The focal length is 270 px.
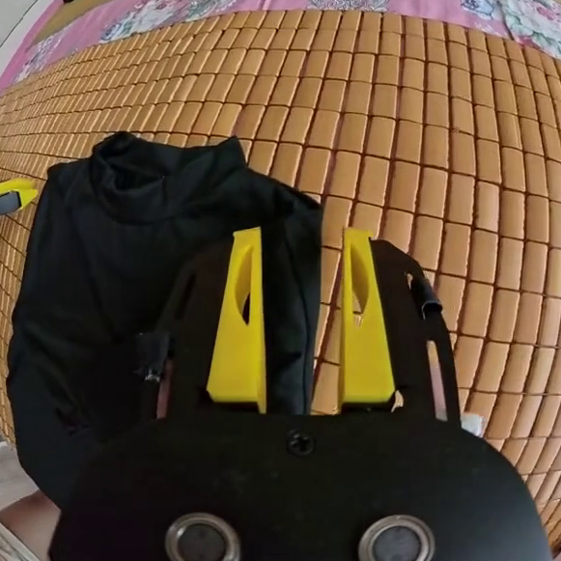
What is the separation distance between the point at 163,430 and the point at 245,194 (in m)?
0.18

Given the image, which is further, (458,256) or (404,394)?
(458,256)

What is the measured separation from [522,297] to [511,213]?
6.6 cm

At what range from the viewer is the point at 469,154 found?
0.17 metres

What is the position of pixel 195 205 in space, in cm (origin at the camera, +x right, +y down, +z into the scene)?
(-7.4, -6.2, 21.9)

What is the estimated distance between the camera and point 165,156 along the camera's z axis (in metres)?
0.23

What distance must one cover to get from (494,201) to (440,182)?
48 millimetres

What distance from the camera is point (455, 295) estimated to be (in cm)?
17.1

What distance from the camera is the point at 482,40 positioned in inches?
6.37

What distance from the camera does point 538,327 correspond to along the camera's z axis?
14.9 cm

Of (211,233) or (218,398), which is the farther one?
(211,233)

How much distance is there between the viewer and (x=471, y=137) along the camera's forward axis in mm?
169

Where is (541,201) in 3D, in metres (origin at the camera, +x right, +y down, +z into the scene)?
(0.212, -0.054, 0.149)

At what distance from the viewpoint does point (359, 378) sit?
0.214 feet

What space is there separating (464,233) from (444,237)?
0.02m

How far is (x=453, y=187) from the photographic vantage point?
0.568ft

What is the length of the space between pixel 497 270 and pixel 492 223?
37mm

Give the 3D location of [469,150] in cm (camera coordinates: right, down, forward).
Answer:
(15.5, -10.1, 16.9)

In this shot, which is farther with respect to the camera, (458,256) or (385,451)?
(458,256)

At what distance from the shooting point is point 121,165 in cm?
24.2

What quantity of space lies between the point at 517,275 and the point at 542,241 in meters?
0.04
